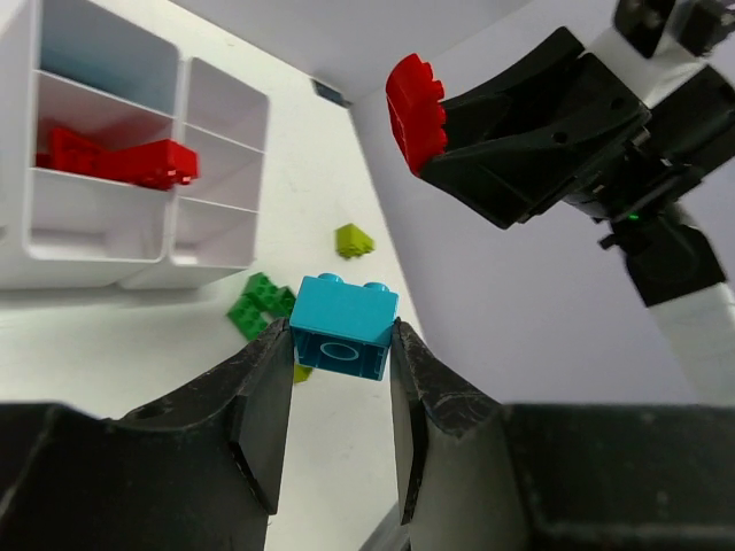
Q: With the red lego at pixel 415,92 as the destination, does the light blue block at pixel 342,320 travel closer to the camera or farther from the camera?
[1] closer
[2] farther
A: [2]
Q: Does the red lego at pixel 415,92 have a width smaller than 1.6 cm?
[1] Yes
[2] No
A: [2]
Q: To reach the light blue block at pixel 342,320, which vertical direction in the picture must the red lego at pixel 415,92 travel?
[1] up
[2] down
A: [2]
